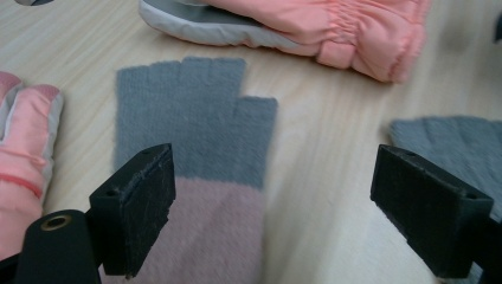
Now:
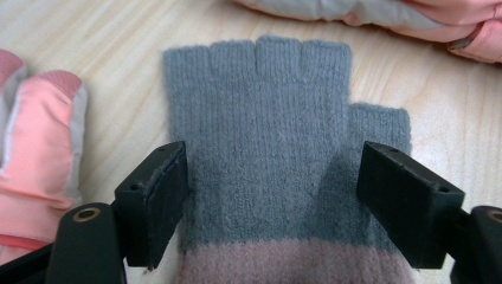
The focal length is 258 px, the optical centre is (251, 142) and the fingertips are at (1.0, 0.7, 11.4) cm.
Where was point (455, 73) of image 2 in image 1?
[322, 77]
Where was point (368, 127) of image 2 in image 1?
[247, 111]
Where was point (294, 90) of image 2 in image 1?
[201, 91]
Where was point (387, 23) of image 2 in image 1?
[269, 44]
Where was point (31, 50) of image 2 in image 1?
[27, 72]
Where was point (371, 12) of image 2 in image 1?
[255, 38]
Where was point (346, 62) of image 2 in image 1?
[239, 70]
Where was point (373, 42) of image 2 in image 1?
[267, 58]
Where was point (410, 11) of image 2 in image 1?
[278, 36]
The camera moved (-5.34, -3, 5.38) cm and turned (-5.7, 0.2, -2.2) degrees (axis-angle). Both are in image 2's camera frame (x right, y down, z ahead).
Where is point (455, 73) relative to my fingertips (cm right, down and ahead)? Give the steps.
In image 1: (322, 77)
Lens distortion: small
Without the rotation = (322, 77) rotated by (5.7, -0.2, 2.2) degrees = (326, 52)
Parallax in x = 326 - 455 = -129 px
Pixels from centre = 326 - 251 = 75 px
Depth = (focal length * move right - pixels from centre * move ahead) / parallax = (258 * (-5.34) - 75 * 5.38) / (-129) = (-1377.72 - 403.5) / (-129) = -1781.22 / (-129) = 13.8 cm
Right of the camera ≈ 11.1 cm
Down from the camera ≈ -3.7 cm
From the fingertips = (right, down, depth) - fingertips = (11.1, -3.7, 13.8) - (1.0, 0.7, 11.4) = (10.1, -4.4, 2.4) cm
Between the fingers? no
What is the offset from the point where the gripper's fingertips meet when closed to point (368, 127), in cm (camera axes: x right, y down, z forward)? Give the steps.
In image 1: (247, 111)
Lens distortion: small
Without the rotation = (247, 111) rotated by (5.7, -0.2, 2.2) degrees = (248, 84)
Parallax in x = 248 - 368 = -120 px
Pixels from centre = 248 - 251 = -3 px
Depth = (focal length * move right - pixels from centre * move ahead) / parallax = (258 * (-5.34) - (-3) * 5.38) / (-120) = (-1377.72 - (-16.14)) / (-120) = -1361.58 / (-120) = 11.3 cm
Right of the camera = (x - centre x) * depth / focal length = (368 - 251) * 11.3 / 258 = 5.1 cm
Down from the camera = (y - centre y) * depth / focal length = (127 - 142) * 11.3 / 258 = -0.7 cm
From the fingertips = (right, down, depth) - fingertips = (5.1, -0.7, 11.3) - (1.0, 0.7, 11.4) = (4.1, -1.4, -0.1) cm
Between the fingers? maybe
